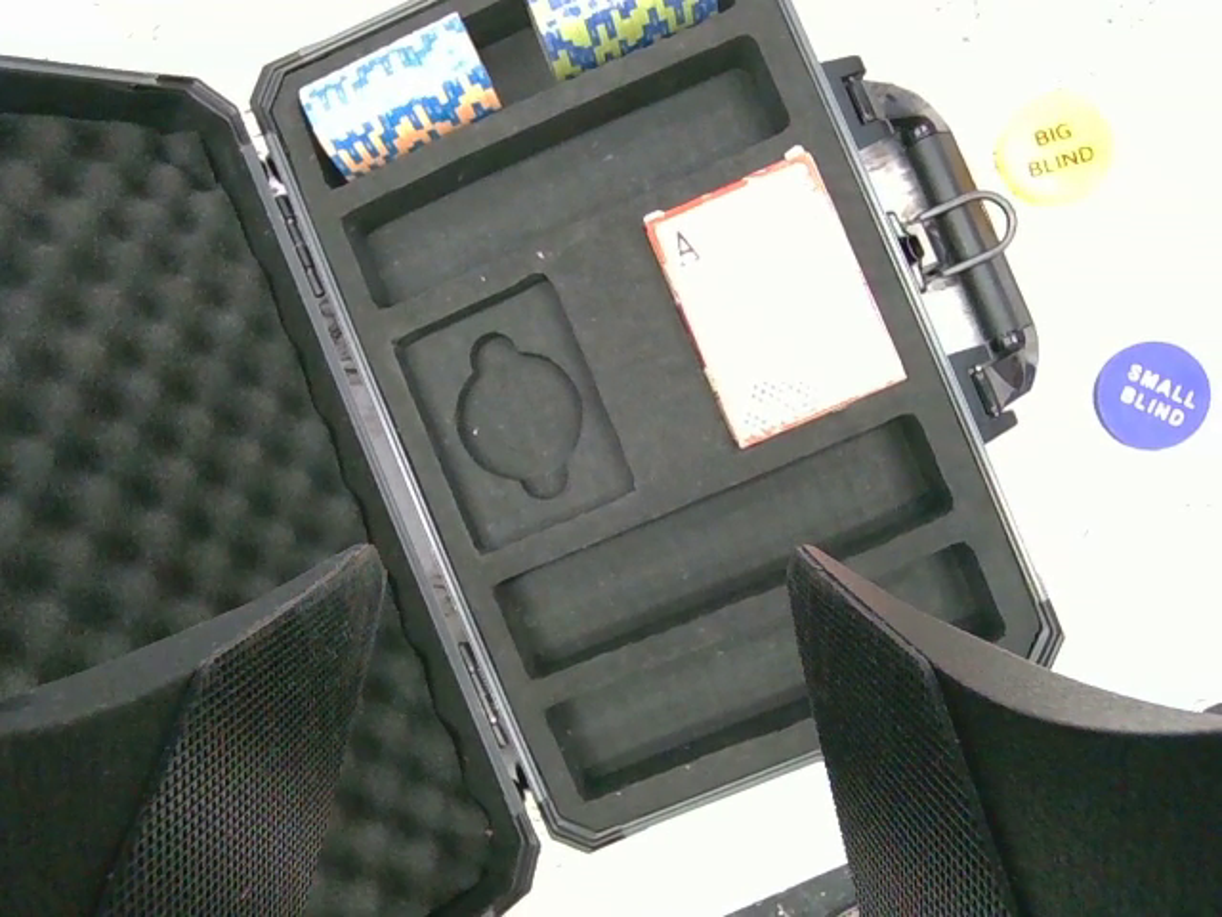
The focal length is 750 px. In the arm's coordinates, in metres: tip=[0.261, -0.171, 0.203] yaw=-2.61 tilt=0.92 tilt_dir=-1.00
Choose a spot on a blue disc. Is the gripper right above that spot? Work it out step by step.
Blue disc: pixel (1152, 390)
Going straight down, the gripper lands at: (620, 532)
Error right in the picture ~ 0.229 m
Error up in the picture ~ 0.059 m
Picture right, in the arm's axes = (cos(yaw), sin(yaw)) = (cos(-2.61), sin(-2.61)) = (-0.862, -0.507)
Picture up, in the arm's axes = (-sin(yaw), cos(yaw)) = (0.507, -0.862)
Move = error right * picture right + error up * picture up = 0.229 * (-0.862, -0.507) + 0.059 * (0.507, -0.862) = (-0.167, -0.167) m
Target = tip + move = (0.261, -0.171) + (-0.167, -0.167) = (0.094, -0.338) m
Length of the move = sqrt((-0.167)**2 + (-0.167)**2) = 0.236 m
Lined up (within 0.02 m)? 0.236 >= 0.02, so no
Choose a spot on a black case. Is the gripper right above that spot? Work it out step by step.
Black case: pixel (625, 725)
Going straight down, the gripper lands at: (620, 532)
Error right in the picture ~ 0.000 m
Error up in the picture ~ -0.079 m
Picture right, in the arm's axes = (cos(yaw), sin(yaw)) = (cos(-2.61), sin(-2.61)) = (-0.862, -0.507)
Picture up, in the arm's axes = (-sin(yaw), cos(yaw)) = (0.507, -0.862)
Move = error right * picture right + error up * picture up = 0.000 * (-0.862, -0.507) + (-0.079) * (0.507, -0.862) = (-0.040, 0.068) m
Target = tip + move = (0.261, -0.171) + (-0.040, 0.068) = (0.221, -0.103) m
Length of the move = sqrt((-0.040)**2 + 0.068**2) = 0.079 m
Lined up (within 0.02 m)? 0.079 >= 0.02, so no
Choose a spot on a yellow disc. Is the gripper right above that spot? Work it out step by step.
Yellow disc: pixel (1054, 151)
Going straight down, the gripper lands at: (620, 532)
Error right in the picture ~ 0.190 m
Error up in the picture ~ 0.165 m
Picture right, in the arm's axes = (cos(yaw), sin(yaw)) = (cos(-2.61), sin(-2.61)) = (-0.862, -0.507)
Picture up, in the arm's axes = (-sin(yaw), cos(yaw)) = (0.507, -0.862)
Move = error right * picture right + error up * picture up = 0.190 * (-0.862, -0.507) + 0.165 * (0.507, -0.862) = (-0.080, -0.239) m
Target = tip + move = (0.261, -0.171) + (-0.080, -0.239) = (0.181, -0.410) m
Length of the move = sqrt((-0.080)**2 + (-0.239)**2) = 0.252 m
Lined up (within 0.02 m)? 0.252 >= 0.02, so no
